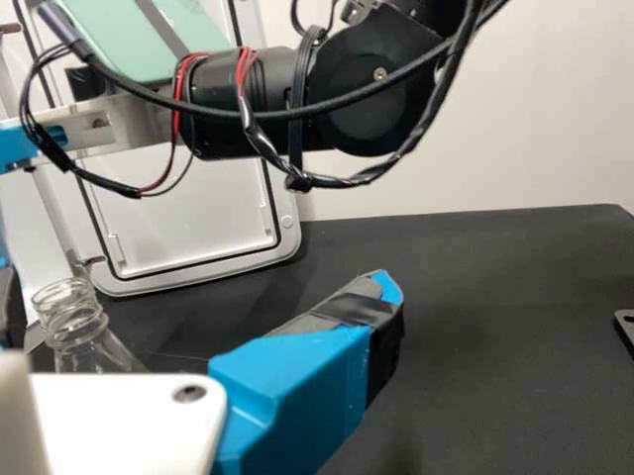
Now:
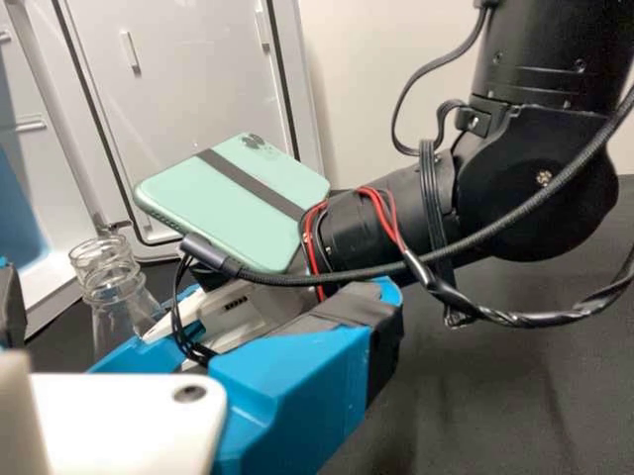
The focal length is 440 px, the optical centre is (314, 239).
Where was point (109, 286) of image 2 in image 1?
[71, 329]
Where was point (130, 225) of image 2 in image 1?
[104, 260]
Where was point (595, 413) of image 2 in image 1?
[547, 445]
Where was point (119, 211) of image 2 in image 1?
[92, 245]
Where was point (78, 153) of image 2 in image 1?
[53, 191]
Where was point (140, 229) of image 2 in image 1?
[114, 264]
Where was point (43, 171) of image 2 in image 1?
[17, 209]
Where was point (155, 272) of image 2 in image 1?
[129, 306]
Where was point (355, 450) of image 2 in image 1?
out of view
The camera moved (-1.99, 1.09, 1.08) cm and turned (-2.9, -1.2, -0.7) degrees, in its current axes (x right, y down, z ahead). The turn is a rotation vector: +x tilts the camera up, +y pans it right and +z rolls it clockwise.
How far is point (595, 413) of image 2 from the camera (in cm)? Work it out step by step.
Same point in image 1: (547, 445)
Lens distortion: small
Without the rotation = (547, 445) rotated by (2.9, 1.2, 0.7) degrees = (551, 423)
Parallax in x = 551 - 595 = -44 px
Pixels from centre = 551 - 314 = 237 px
Depth = (focal length * move right - pixels from centre * move ahead) / parallax = (440 * (-1.99) - 237 * 1.08) / (-44) = (-875.6 - 255.96) / (-44) = -1131.56 / (-44) = 25.7 cm
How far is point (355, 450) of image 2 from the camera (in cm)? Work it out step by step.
Same point in image 1: out of view, so can't triangulate
Estimated depth ≈ 26.3 cm
